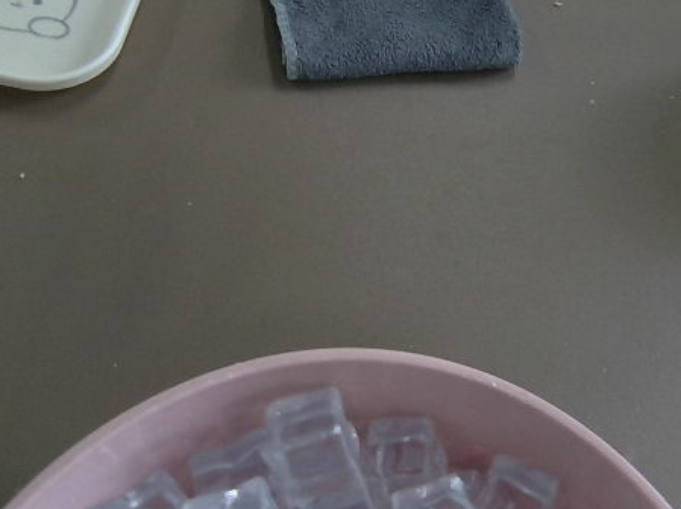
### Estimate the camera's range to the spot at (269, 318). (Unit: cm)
Approximately 29.3 centimetres.

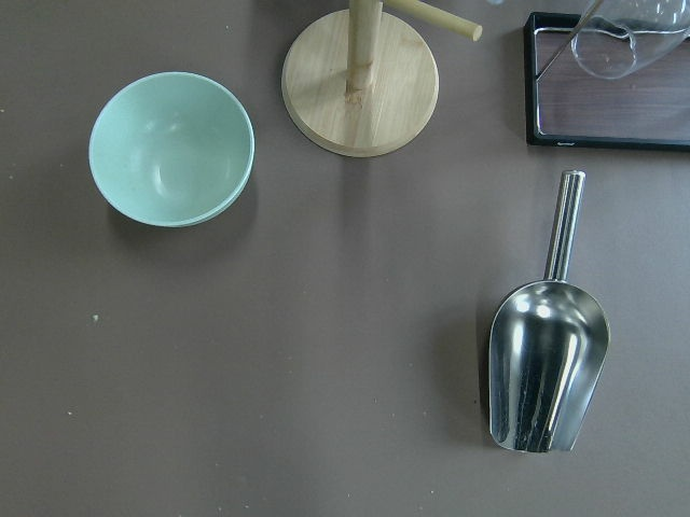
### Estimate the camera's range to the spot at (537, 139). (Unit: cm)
Approximately 46.8 centimetres.

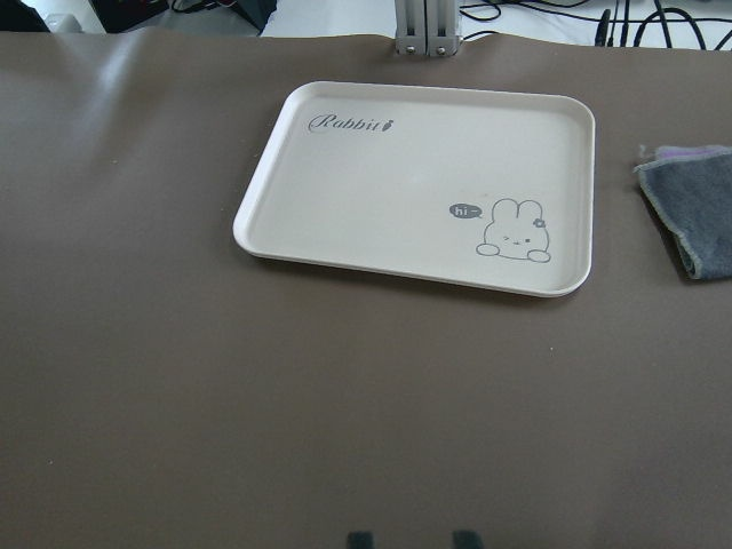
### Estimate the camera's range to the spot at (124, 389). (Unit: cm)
Approximately 42.6 centimetres.

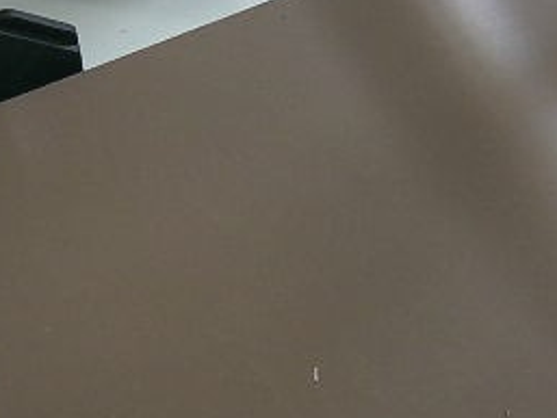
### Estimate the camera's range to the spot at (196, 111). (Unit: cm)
Approximately 55.2 centimetres.

